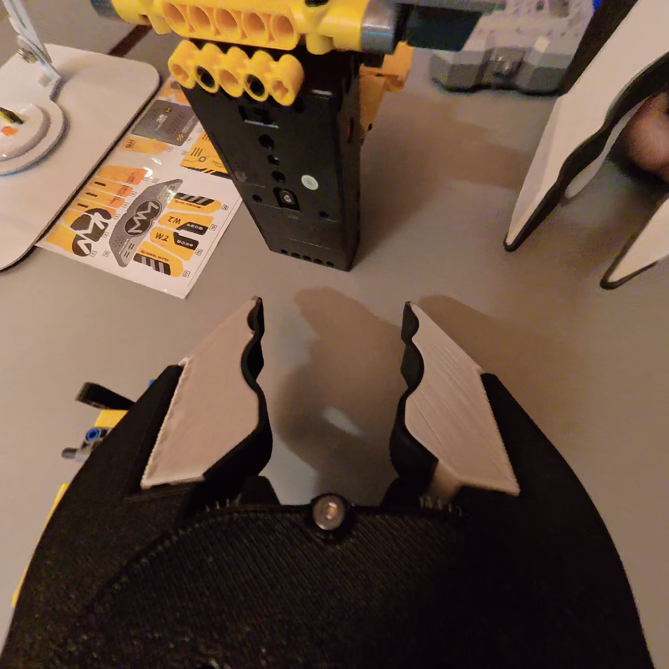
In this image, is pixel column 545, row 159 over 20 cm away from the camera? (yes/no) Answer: no
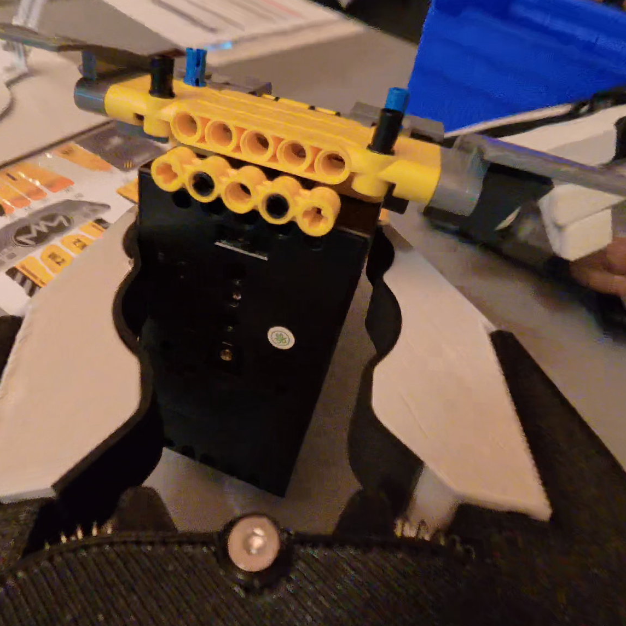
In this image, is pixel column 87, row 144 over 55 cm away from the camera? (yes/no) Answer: no
